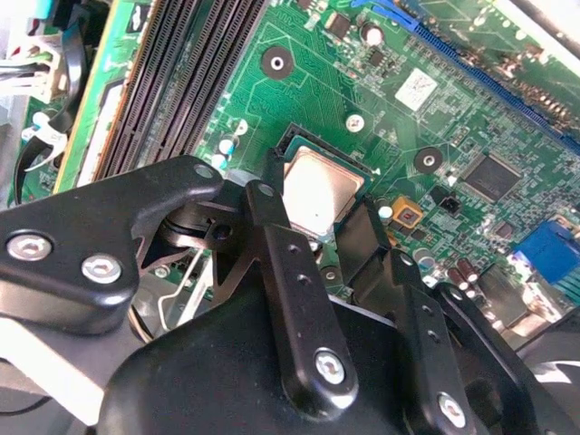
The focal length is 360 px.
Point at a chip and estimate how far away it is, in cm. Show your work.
Pixel: (490, 177)
Endpoints: (478, 192), (504, 163)
Size in pixels = sqrt((504 - 478)**2 + (192 - 163)**2) = 39 px
Real size ~ 1.6 cm
Depth = focal length * real size / size in pixels = 360 * 1.6 / 39 = 14.8 cm
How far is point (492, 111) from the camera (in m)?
0.14
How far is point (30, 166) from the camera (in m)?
0.16
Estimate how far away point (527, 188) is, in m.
0.16
